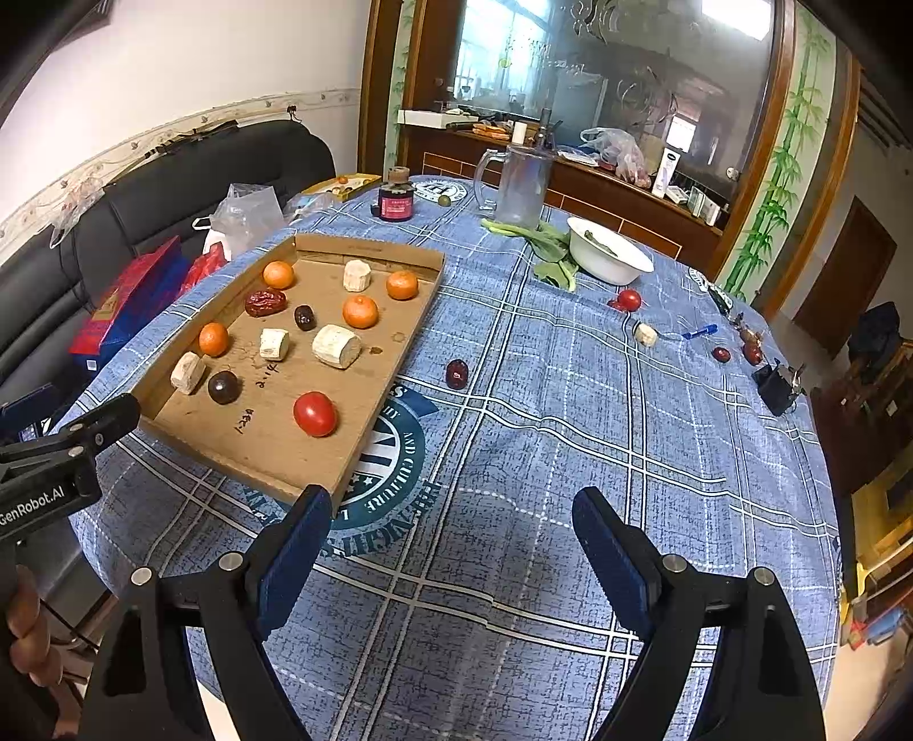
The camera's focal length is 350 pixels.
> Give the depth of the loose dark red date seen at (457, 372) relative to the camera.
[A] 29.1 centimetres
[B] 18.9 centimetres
A
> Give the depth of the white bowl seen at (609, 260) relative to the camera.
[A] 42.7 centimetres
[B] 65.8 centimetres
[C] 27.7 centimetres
A
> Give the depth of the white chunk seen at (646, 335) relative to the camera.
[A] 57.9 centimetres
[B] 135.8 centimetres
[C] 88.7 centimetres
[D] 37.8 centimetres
D
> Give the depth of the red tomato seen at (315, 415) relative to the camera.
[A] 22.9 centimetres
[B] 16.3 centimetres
A
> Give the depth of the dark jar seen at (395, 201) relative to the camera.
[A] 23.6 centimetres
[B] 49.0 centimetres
B
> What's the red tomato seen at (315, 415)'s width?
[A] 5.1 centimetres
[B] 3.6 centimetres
B
